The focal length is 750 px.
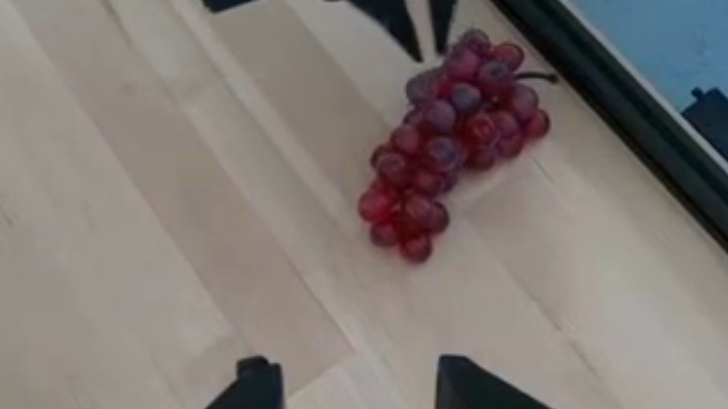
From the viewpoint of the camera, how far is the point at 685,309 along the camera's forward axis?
41.1 cm

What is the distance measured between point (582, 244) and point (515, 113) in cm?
8.1

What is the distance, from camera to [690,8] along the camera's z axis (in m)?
1.433

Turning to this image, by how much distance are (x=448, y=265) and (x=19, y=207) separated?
25.4cm

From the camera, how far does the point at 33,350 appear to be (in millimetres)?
394

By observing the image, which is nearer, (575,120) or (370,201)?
(370,201)

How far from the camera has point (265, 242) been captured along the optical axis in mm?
420

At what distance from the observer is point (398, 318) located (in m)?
0.407

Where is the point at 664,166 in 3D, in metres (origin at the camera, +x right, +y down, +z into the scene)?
(0.164, -0.020, 0.432)

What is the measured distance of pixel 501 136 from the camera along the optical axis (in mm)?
421

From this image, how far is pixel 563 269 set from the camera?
418 millimetres

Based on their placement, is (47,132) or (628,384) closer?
(628,384)

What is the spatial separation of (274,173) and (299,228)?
37mm

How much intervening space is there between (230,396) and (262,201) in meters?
0.348

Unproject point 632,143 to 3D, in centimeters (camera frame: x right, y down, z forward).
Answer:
(15.0, -3.3, 44.3)

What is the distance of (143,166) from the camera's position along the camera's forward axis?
0.435 m

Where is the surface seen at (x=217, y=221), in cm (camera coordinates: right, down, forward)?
(-8.6, 1.0, 42.4)

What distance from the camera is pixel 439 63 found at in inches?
16.53

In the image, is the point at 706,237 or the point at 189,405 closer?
the point at 189,405

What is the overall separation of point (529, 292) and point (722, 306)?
0.101 meters

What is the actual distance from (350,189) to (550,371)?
148 mm
